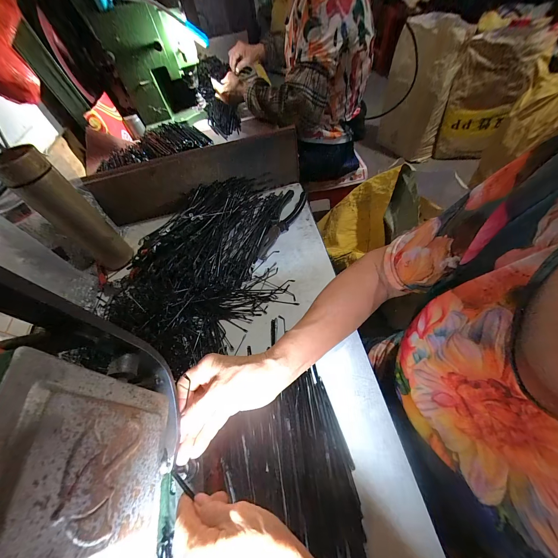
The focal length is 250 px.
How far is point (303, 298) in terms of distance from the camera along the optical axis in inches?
15.69

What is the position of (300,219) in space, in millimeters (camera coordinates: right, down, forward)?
(44, -120, 498)

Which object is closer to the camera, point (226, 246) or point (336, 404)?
point (336, 404)

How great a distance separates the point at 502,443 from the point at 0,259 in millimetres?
599

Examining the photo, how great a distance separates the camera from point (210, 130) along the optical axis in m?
0.802

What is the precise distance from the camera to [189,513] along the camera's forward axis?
0.198 m

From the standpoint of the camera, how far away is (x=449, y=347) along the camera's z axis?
8.76 inches

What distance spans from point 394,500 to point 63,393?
1.008 feet

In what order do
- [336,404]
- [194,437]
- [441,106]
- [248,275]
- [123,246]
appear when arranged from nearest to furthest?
[194,437]
[336,404]
[248,275]
[123,246]
[441,106]

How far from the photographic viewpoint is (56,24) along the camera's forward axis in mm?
616

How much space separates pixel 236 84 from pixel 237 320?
76.2 cm

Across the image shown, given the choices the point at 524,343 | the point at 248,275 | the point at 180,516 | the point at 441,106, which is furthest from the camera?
the point at 441,106

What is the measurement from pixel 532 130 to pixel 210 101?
49.14 inches

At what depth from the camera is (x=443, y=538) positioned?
358 millimetres

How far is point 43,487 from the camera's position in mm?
93

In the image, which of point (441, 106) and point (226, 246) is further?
point (441, 106)

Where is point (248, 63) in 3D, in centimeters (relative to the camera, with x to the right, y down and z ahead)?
(-11.9, -83.0, 94.6)

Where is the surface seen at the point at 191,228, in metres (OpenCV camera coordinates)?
(-0.156, -0.089, 0.437)

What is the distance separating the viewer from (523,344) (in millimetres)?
171

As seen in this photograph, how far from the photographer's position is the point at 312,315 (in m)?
0.299

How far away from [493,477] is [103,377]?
0.290 m

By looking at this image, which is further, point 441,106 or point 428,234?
point 441,106

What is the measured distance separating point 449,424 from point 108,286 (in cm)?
54.9
